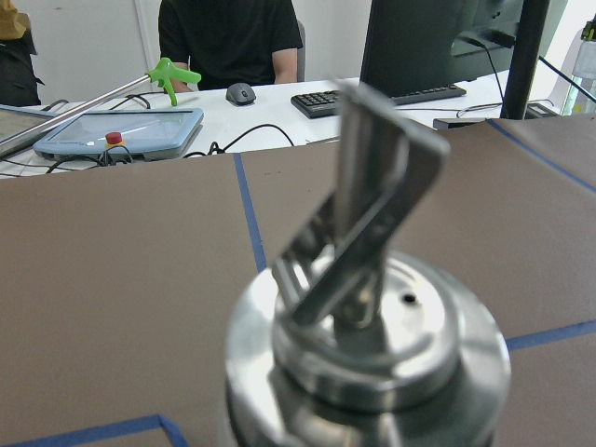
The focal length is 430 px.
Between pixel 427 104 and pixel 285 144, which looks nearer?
pixel 285 144

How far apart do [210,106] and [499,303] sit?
922 mm

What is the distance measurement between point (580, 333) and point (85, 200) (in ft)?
1.751

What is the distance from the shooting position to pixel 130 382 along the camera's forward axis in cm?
30.5

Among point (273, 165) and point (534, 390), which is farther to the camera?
point (273, 165)

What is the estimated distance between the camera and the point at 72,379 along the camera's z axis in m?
0.307

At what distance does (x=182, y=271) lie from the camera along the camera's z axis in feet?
1.344

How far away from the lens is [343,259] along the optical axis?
15.0 cm

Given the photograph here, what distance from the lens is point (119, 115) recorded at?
101.5 centimetres

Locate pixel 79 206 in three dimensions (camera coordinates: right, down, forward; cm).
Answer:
(-26.3, -1.9, 51.8)

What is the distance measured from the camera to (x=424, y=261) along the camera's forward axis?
41.9 centimetres

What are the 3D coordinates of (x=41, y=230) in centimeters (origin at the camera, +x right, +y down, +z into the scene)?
(-28.3, 0.9, 47.3)

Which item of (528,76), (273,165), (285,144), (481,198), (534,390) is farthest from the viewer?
(285,144)

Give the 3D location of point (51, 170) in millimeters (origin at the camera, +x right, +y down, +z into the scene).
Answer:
(-457, -95, 796)

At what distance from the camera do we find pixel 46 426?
277mm

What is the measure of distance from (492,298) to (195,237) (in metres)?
0.295

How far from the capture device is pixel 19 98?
48.53 inches

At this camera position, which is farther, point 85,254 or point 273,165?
point 273,165

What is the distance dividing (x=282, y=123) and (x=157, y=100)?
36.2cm

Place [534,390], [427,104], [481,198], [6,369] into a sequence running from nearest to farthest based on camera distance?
[534,390] → [6,369] → [481,198] → [427,104]

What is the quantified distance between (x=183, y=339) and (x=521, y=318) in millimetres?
273

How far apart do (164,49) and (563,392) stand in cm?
130.0

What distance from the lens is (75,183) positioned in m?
0.567
